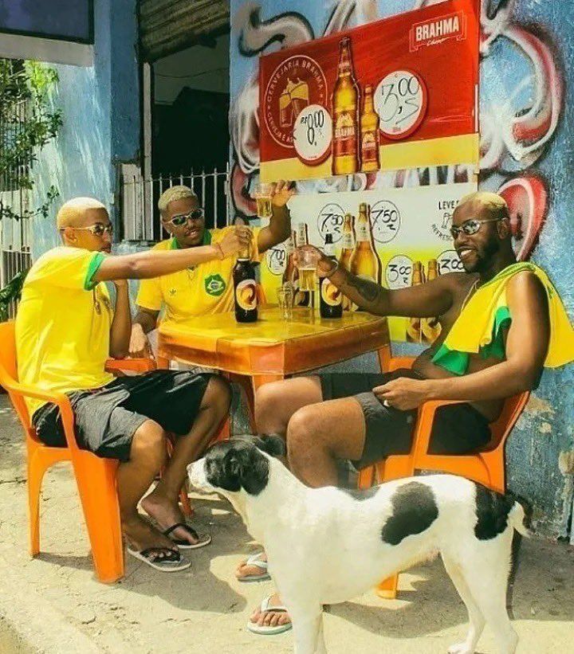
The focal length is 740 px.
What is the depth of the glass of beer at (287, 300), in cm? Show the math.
Edge pixels: (288, 281), (288, 320)
True size: about 22.1 cm
Size in pixels = 320 - 281 = 39 px
Depth = focal length * true size / size in pixels = 740 * 22.1 / 39 = 419.3 cm
